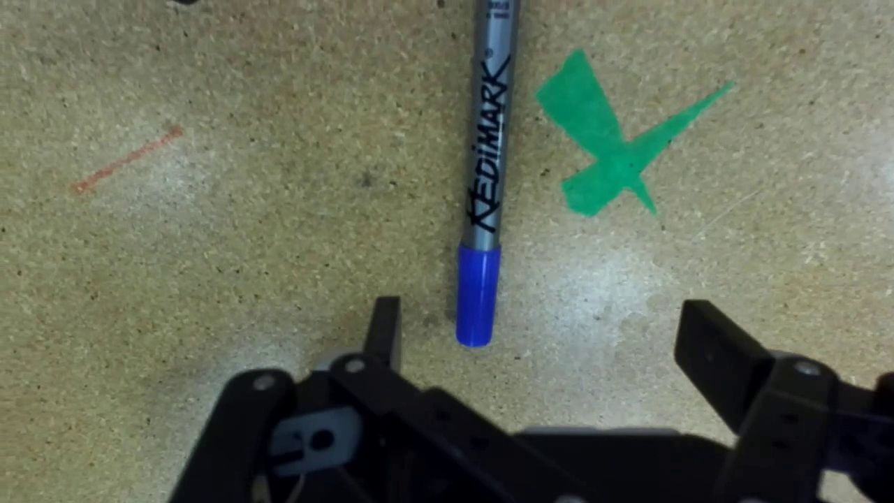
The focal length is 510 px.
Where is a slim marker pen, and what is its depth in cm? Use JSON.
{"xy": [487, 154], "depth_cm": 18.5}
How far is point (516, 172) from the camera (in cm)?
20.5
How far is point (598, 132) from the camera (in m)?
0.200
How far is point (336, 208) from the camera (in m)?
0.206
